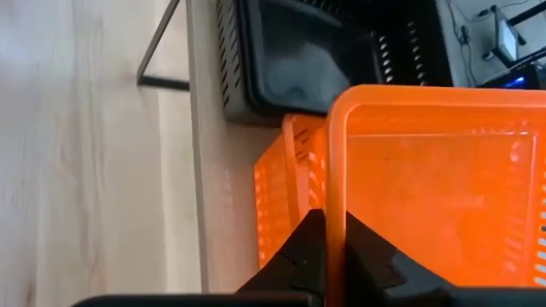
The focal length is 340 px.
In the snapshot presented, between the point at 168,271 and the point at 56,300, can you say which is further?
the point at 168,271

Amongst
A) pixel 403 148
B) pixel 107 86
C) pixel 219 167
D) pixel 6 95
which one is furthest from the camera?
pixel 107 86

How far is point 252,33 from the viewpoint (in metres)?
0.150

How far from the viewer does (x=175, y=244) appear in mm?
301

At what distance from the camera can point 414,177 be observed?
158 mm

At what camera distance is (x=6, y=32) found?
10.92 inches

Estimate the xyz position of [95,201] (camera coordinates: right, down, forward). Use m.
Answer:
(-0.141, 0.038, 0.278)

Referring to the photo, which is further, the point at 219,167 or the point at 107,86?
the point at 107,86

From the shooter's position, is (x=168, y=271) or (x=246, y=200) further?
(x=168, y=271)

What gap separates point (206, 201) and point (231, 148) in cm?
3.2

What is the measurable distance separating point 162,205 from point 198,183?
0.142 metres

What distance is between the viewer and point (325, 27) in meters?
0.243

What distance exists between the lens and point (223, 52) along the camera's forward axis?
0.192m

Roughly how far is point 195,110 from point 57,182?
15.4 centimetres

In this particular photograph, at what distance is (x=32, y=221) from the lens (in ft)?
0.832

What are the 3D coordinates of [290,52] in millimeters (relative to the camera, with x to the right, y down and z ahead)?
(12, -65, 220)

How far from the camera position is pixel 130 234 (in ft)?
0.932

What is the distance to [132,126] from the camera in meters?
0.308

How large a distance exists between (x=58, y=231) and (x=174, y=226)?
0.086 meters

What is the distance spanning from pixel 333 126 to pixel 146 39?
11.96 inches

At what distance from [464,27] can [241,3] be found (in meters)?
2.927

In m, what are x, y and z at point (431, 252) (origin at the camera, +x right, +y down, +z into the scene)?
(0.080, 0.050, 0.161)

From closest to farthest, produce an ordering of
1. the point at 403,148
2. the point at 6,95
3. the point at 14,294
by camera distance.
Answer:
the point at 403,148
the point at 14,294
the point at 6,95
